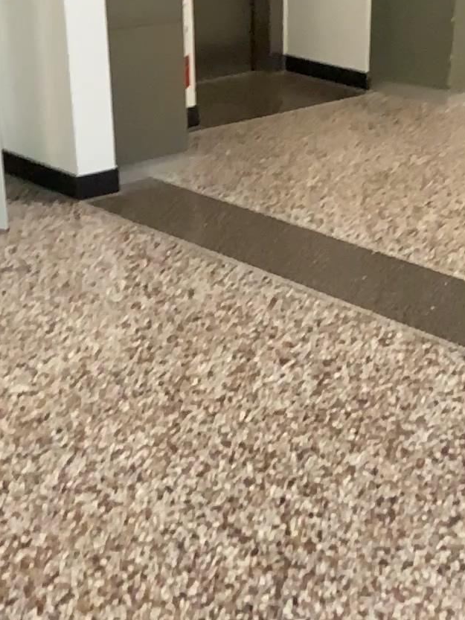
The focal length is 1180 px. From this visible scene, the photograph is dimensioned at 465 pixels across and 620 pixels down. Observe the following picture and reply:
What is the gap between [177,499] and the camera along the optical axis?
2.42m

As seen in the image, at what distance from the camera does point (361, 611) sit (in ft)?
6.74

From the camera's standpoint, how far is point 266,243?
387cm

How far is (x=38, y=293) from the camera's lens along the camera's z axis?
137 inches

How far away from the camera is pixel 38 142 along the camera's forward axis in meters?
4.36

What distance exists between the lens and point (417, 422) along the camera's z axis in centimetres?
270

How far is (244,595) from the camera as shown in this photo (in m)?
2.11

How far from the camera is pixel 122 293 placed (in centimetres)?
349

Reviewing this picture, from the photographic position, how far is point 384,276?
357 cm
